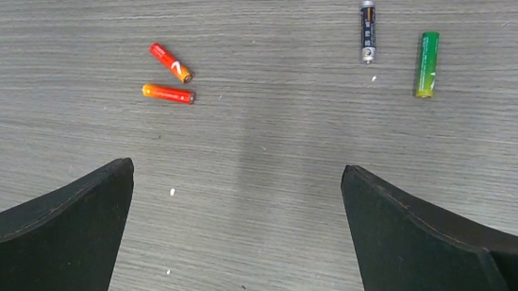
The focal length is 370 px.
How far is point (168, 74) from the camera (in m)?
0.301
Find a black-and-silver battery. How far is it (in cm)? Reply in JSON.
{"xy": [368, 12], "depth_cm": 25.0}
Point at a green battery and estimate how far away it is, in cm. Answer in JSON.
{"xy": [426, 65], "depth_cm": 23.6}
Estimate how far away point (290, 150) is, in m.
0.266
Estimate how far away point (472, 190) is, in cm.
23.0
